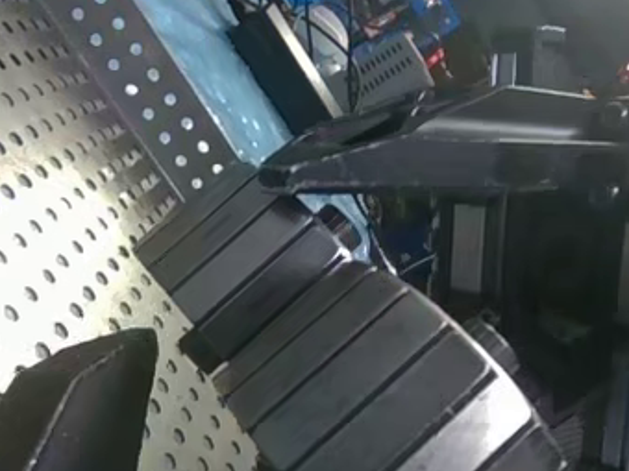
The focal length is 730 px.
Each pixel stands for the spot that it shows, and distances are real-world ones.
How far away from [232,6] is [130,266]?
0.534 m

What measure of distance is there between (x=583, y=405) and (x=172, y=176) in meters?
0.284

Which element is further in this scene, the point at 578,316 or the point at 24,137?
the point at 24,137

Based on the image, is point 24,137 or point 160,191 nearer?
point 24,137

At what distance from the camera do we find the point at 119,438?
0.088 metres

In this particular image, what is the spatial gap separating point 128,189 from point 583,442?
0.247 meters

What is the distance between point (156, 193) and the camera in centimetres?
36.3

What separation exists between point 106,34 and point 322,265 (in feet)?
0.983

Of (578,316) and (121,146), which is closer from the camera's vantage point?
(578,316)

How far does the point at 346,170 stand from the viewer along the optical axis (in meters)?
0.100

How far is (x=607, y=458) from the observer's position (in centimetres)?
13.5

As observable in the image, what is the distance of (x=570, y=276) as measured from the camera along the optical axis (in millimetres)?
140

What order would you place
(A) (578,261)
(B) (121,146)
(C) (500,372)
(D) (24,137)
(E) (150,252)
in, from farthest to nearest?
(B) (121,146) > (D) (24,137) > (A) (578,261) > (E) (150,252) > (C) (500,372)

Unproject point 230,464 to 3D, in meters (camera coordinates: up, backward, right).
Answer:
(-0.090, -0.280, -0.033)

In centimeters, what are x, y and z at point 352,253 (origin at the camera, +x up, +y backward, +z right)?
(-0.3, -11.5, 0.6)

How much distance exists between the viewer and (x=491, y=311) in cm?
14.6

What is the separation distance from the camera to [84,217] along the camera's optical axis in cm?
28.6

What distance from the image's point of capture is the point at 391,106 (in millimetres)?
120

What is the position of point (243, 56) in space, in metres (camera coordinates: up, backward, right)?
(0.177, -0.737, -0.071)

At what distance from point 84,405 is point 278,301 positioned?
3.5 centimetres

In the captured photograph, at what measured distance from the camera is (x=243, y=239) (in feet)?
0.354

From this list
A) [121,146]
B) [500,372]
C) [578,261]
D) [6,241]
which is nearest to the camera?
[500,372]

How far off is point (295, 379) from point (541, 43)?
0.122 meters
